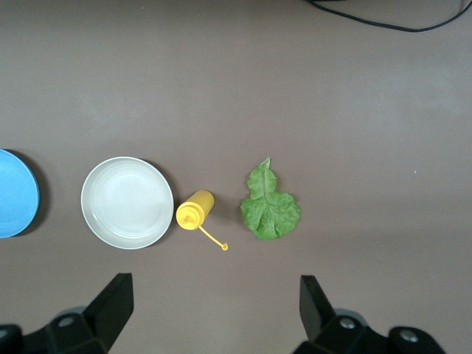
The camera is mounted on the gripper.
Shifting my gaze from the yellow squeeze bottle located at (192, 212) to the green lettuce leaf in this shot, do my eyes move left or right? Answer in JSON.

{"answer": "right"}

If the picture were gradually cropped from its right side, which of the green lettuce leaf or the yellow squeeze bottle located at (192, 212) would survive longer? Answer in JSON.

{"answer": "the yellow squeeze bottle"}

